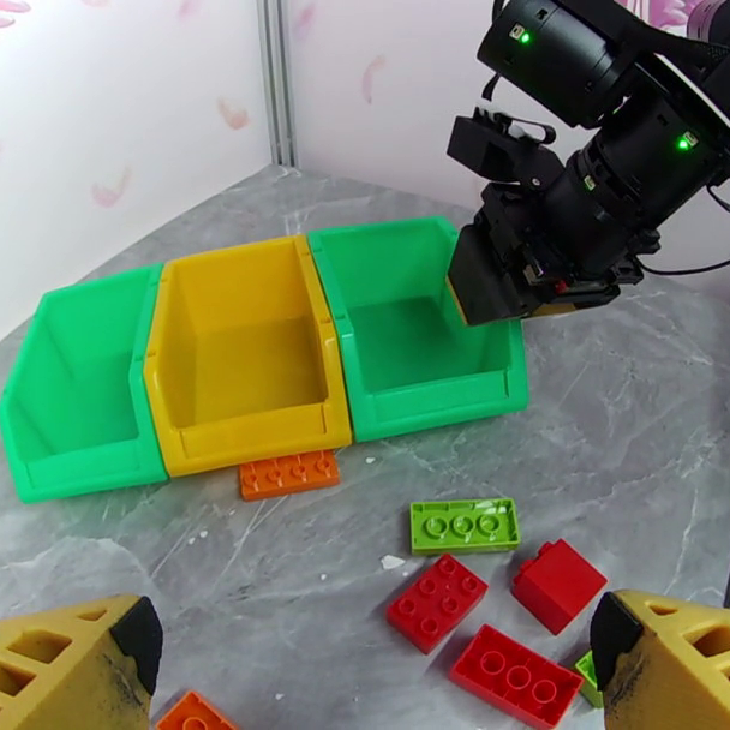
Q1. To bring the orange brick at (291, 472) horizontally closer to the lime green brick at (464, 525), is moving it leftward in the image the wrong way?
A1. yes

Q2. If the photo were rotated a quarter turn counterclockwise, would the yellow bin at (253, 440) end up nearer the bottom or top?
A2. bottom

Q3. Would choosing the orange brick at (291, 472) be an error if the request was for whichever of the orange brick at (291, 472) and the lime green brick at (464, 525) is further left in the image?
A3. no

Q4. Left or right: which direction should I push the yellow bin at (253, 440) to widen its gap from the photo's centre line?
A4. left

